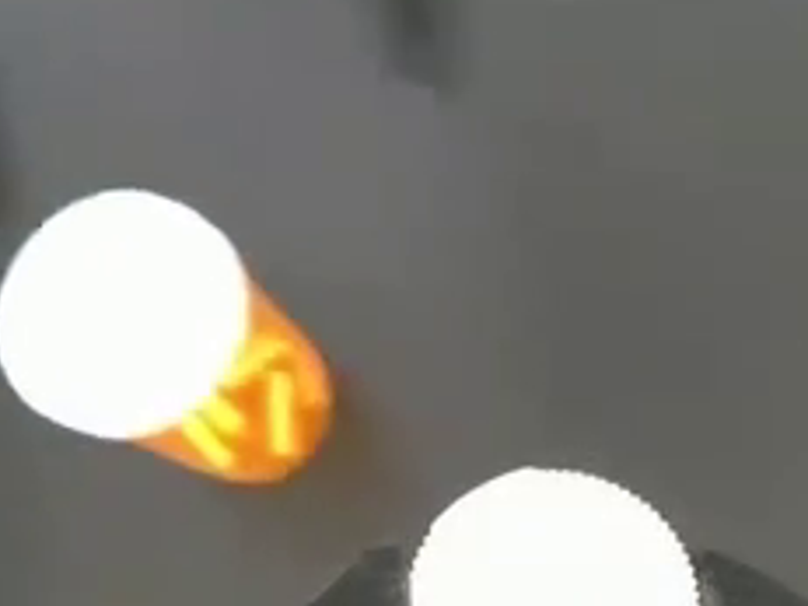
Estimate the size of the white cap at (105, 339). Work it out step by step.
True span: about 4.5 cm
Edges: (58, 421), (183, 207)
Apparent span = sqrt((183 - 58)^2 + (421 - 207)^2) = 248 px
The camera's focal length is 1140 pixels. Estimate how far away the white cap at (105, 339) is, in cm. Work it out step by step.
Distance from the camera = focal length * true span / apparent span = 1140 * 4.5 / 248 = 20.7 cm
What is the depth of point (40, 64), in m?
0.312
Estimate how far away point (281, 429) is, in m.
0.248
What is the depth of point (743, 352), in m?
0.246
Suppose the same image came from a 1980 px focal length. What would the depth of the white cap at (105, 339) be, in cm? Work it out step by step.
Distance from the camera = focal length * true span / apparent span = 1980 * 4.5 / 248 = 35.9 cm
